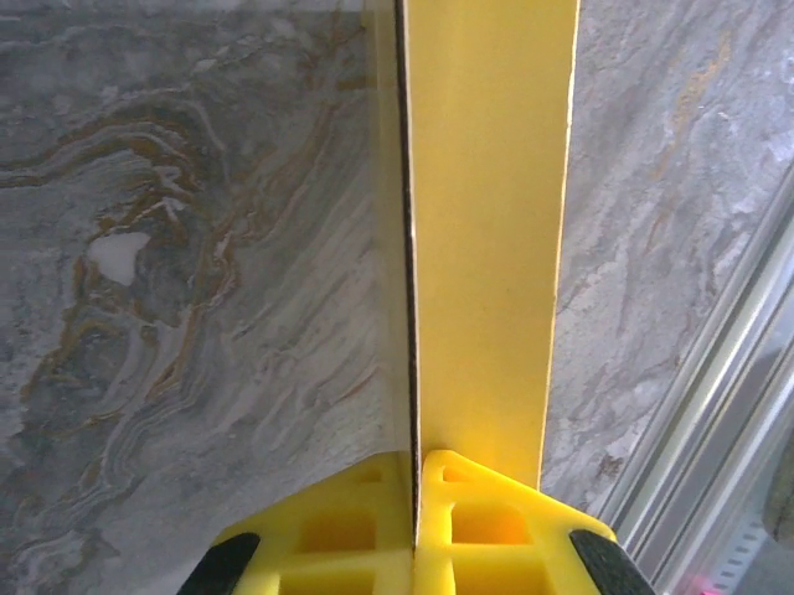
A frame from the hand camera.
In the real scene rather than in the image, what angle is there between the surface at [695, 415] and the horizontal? 1 degree.
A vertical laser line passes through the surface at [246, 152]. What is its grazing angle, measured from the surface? 90 degrees.
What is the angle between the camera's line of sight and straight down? 23 degrees.
